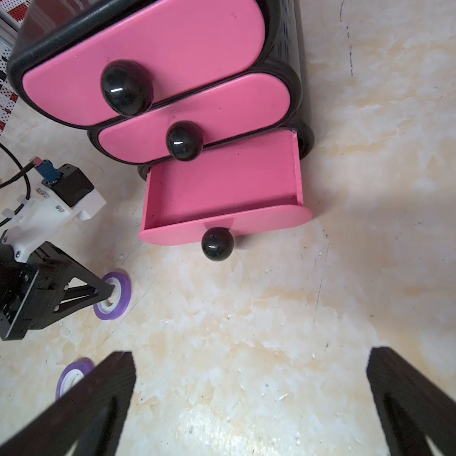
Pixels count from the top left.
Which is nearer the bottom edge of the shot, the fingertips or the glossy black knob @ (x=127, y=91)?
The fingertips
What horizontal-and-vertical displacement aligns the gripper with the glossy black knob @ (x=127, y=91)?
Left 76 mm, up 86 mm
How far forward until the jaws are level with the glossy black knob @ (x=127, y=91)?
About 113 mm
